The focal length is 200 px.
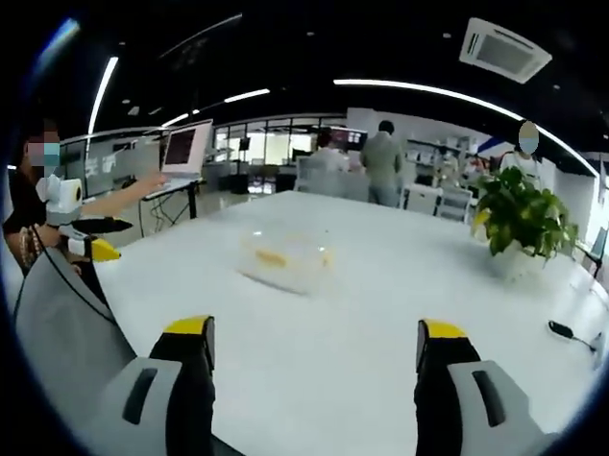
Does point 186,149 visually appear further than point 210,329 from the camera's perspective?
Yes

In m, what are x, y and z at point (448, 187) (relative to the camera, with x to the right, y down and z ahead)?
(2.065, -0.597, 2.371)

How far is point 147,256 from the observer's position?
16.45 inches

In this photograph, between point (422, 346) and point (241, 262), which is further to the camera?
point (241, 262)

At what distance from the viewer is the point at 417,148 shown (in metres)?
4.784

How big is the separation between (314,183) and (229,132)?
5.779 meters

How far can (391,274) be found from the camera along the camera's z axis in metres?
0.427

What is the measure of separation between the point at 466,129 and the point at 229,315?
22.552 ft

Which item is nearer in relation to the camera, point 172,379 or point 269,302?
point 172,379

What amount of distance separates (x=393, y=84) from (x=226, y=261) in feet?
15.509

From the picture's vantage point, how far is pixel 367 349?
236 mm

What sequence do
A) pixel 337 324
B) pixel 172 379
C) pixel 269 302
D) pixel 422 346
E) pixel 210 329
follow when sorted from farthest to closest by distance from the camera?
pixel 269 302 > pixel 337 324 > pixel 210 329 > pixel 422 346 > pixel 172 379

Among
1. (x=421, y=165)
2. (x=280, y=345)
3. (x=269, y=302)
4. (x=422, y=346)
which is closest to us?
(x=422, y=346)

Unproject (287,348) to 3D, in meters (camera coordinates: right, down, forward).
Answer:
(-0.024, 0.161, 0.239)

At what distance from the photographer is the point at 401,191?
270.3 cm

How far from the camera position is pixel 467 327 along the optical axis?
0.799 ft

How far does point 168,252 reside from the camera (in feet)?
1.480

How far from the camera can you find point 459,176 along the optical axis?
11.532 ft

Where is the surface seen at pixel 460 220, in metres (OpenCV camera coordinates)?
(2.299, -0.126, 2.364)

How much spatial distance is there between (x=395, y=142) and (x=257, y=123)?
498.7 cm

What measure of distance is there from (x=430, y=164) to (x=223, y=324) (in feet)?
19.731

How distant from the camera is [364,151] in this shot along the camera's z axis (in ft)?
8.236

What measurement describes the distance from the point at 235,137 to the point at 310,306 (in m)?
6.870
